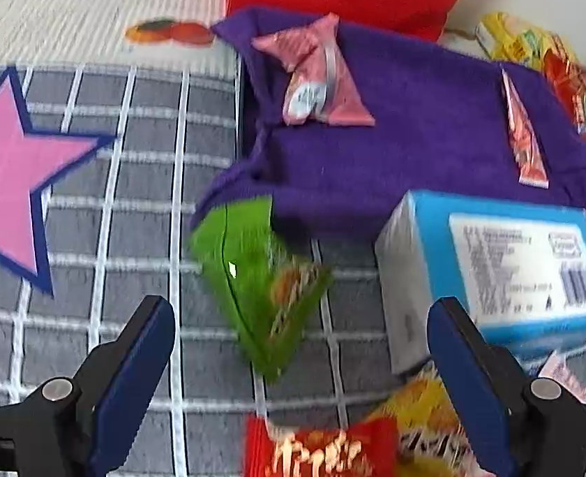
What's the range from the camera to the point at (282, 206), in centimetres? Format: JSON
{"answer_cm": 23.5}

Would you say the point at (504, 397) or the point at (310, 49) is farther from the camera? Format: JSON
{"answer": "point at (310, 49)"}

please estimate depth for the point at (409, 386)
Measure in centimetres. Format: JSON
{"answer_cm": 19.4}

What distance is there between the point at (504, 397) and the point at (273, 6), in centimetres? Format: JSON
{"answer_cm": 37.9}

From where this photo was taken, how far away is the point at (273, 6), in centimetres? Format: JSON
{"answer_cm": 35.5}

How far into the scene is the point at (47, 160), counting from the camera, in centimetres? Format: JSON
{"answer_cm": 24.7}

